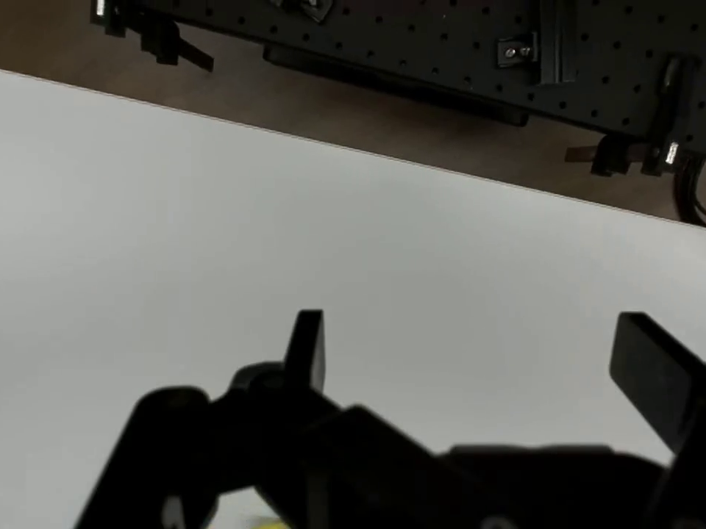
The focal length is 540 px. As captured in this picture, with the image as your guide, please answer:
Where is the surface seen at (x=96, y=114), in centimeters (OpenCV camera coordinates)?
(-25.9, -15.2, 55.6)

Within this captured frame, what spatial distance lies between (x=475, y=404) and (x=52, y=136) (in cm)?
53.1

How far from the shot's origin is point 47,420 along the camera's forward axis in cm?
64.0

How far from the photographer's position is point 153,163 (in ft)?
1.849

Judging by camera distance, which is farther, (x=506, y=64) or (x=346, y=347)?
(x=346, y=347)

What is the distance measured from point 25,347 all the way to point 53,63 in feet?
3.385

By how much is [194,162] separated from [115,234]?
11.9 centimetres

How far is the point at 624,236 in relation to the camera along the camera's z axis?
0.546 metres

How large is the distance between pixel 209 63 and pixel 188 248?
0.994ft

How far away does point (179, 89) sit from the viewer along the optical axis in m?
1.363

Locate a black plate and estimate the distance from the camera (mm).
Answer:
(396,45), 508 mm

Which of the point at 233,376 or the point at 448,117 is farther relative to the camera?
the point at 448,117

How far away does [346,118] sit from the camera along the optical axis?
4.413 feet

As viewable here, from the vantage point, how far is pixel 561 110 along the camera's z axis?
50.3 centimetres

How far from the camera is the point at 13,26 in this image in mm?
1364

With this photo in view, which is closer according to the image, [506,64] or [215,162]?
[506,64]

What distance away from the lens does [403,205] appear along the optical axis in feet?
1.818

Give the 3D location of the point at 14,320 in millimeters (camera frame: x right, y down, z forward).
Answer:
(-377, 63, 614)
